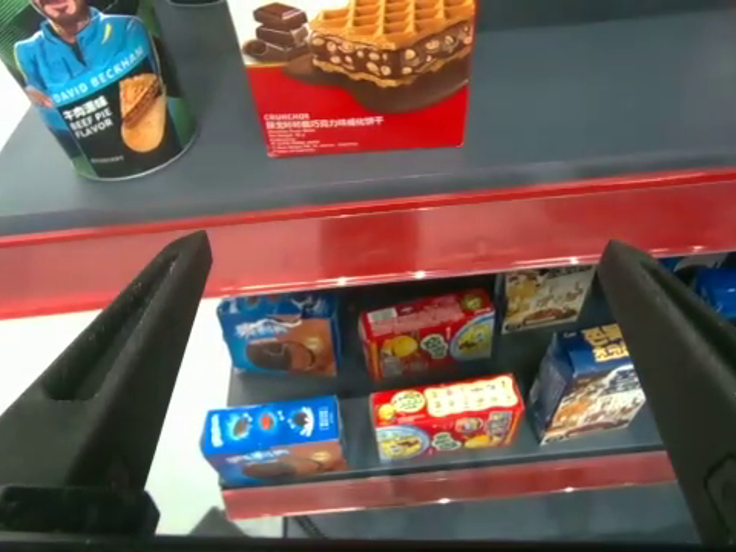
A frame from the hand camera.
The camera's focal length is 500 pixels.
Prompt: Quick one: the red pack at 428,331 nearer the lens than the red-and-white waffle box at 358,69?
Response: no

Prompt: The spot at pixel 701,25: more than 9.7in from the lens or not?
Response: yes

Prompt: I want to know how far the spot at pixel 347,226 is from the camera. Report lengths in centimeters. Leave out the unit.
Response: 23.0

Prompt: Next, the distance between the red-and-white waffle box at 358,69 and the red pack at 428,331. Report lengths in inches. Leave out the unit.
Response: 15.3

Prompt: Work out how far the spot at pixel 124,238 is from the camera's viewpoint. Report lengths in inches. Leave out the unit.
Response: 9.1

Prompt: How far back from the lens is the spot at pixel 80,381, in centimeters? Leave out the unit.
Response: 8.3

